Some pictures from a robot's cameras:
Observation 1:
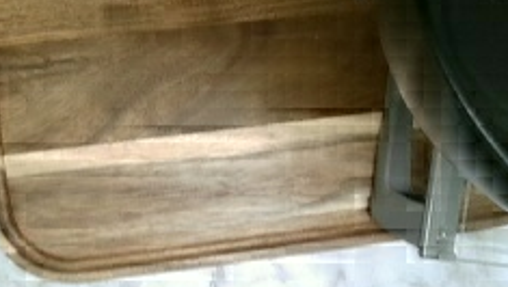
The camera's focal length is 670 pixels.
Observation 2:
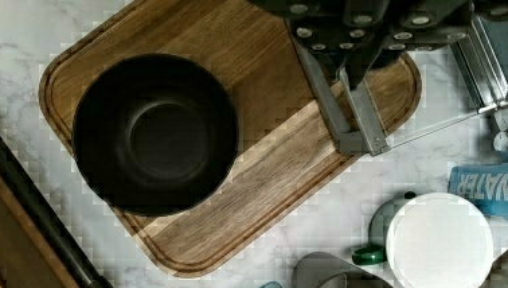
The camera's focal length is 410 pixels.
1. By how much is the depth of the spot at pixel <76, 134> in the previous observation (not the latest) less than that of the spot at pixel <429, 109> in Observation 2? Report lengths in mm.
68
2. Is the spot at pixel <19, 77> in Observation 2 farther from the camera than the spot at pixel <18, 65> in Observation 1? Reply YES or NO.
YES
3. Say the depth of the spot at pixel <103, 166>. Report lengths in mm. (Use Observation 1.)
446
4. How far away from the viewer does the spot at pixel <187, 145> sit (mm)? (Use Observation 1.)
450
